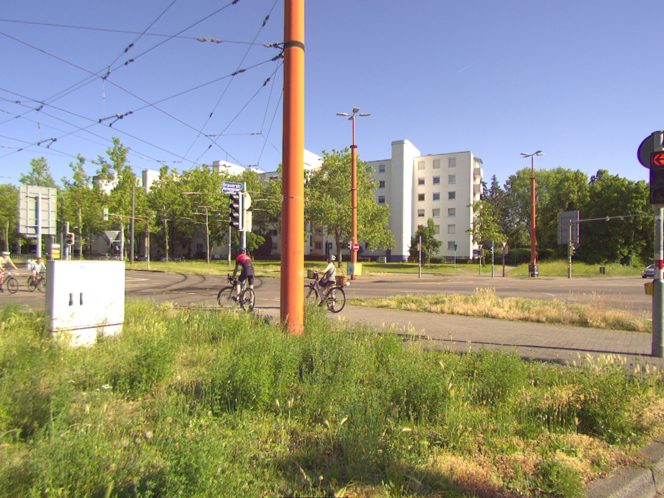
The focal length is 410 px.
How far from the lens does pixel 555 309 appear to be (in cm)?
1071

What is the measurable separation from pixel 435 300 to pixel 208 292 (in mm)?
9907

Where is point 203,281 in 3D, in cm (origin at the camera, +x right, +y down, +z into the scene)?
(-797, 196, 2499)

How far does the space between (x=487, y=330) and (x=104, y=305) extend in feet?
24.3

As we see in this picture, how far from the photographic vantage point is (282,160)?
7.65 meters

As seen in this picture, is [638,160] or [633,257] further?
[633,257]

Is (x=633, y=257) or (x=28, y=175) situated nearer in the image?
(x=28, y=175)

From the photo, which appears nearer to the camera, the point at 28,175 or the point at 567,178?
the point at 28,175

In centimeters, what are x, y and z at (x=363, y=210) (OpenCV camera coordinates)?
(423, -503, 5586)

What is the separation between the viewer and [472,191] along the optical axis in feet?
251

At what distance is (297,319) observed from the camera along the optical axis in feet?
25.2

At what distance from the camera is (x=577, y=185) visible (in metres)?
76.8

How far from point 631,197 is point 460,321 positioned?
5921cm

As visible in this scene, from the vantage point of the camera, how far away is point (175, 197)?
5794cm

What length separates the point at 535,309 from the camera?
10.9 metres

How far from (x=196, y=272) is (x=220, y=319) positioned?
97.2 feet

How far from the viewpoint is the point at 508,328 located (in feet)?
28.8

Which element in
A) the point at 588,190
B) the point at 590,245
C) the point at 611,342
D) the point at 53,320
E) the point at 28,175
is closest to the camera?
the point at 53,320

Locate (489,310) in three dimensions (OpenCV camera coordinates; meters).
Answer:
(4.28, 1.60, 11.33)

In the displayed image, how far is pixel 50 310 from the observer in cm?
627

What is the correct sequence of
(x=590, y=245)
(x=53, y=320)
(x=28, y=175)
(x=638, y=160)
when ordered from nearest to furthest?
(x=53, y=320)
(x=638, y=160)
(x=28, y=175)
(x=590, y=245)

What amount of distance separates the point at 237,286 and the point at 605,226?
67.1m

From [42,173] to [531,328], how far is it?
62222mm
